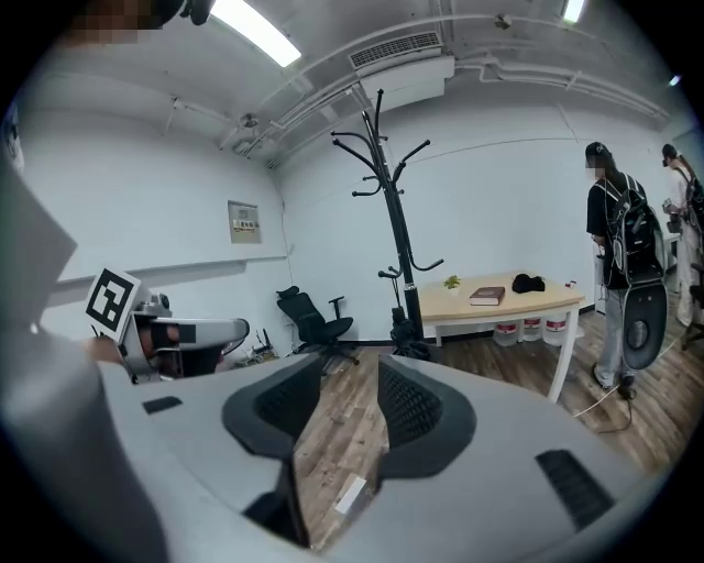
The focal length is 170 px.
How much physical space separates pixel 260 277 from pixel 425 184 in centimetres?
227.0

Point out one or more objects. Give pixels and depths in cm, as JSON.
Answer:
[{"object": "stand", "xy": [391, 209], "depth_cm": 56.5}]

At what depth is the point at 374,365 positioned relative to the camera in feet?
5.342

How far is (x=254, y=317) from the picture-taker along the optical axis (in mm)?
1832

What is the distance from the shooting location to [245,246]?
1.839m

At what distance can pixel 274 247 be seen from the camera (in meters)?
2.231

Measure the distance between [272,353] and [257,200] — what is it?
2055mm

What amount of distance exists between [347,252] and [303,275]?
0.770m

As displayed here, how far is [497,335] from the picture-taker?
1.314 m

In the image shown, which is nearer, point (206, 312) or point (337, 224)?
point (206, 312)

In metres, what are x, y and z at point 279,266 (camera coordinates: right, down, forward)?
(-1.053, -0.148, 2.298)

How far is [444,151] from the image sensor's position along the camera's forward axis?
1436 millimetres

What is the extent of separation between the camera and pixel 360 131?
1729 mm

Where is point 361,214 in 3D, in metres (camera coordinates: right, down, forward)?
(0.108, -0.748, 1.935)

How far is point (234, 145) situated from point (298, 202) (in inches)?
49.01

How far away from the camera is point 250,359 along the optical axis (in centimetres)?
155.9

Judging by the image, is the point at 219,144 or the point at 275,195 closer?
the point at 219,144
